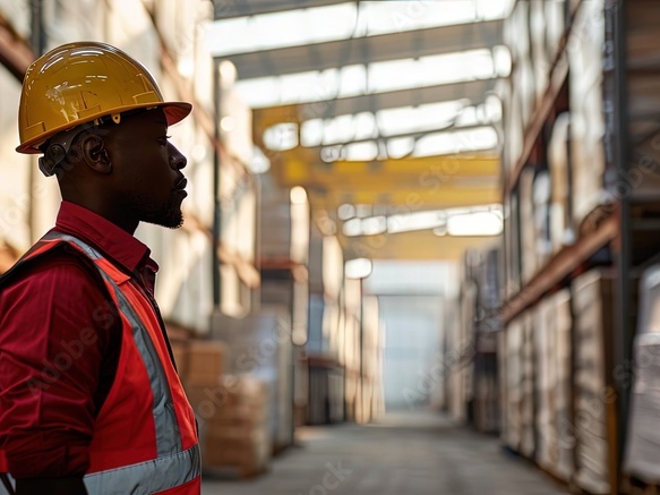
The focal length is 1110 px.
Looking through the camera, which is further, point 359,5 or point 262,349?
point 359,5

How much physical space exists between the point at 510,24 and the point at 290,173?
7825 millimetres

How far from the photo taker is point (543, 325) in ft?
29.2

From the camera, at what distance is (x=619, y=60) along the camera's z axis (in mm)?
5862

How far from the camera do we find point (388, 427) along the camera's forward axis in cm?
2157

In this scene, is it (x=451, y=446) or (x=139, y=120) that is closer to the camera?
(x=139, y=120)

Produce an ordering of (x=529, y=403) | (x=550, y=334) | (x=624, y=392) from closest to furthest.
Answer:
1. (x=624, y=392)
2. (x=550, y=334)
3. (x=529, y=403)

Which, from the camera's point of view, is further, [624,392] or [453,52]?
[453,52]

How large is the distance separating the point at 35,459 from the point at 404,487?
25.0ft

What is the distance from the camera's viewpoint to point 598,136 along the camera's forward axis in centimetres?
632

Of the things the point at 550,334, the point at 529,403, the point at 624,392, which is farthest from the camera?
the point at 529,403

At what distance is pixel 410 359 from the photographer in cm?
3982

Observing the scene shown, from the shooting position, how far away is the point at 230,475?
9344mm

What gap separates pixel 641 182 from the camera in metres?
5.85

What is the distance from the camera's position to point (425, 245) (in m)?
30.9

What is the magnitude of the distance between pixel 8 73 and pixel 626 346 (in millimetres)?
3554

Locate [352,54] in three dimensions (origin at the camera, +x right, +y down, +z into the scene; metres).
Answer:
(0.32, -2.72, 15.73)

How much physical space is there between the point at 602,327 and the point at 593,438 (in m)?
0.71

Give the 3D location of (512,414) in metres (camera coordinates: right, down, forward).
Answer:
(2.00, 1.82, 12.19)

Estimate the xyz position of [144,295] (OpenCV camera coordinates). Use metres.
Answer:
(-0.28, 0.07, 1.70)

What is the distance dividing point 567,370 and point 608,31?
98.7 inches

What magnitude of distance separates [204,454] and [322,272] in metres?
9.51

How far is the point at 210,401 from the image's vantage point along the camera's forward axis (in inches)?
371
